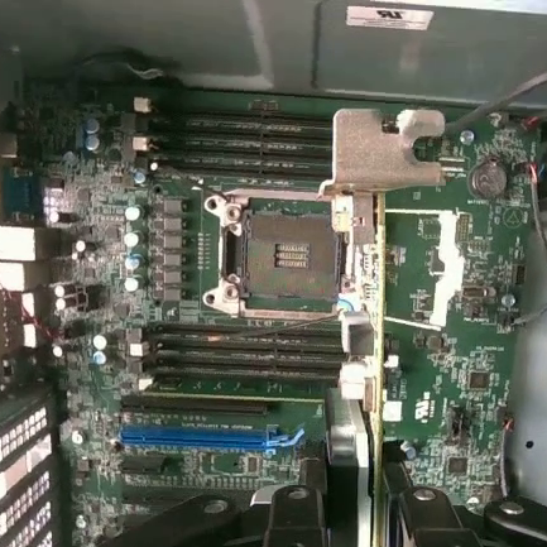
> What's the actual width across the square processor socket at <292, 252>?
5.5 centimetres.
